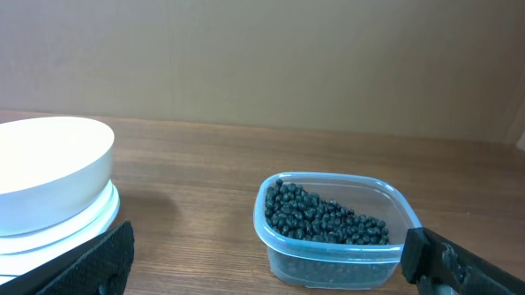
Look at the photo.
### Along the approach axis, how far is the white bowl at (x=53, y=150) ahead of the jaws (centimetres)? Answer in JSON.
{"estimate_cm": 25.0}

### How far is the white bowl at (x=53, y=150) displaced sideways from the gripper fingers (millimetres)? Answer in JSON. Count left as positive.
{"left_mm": 285}

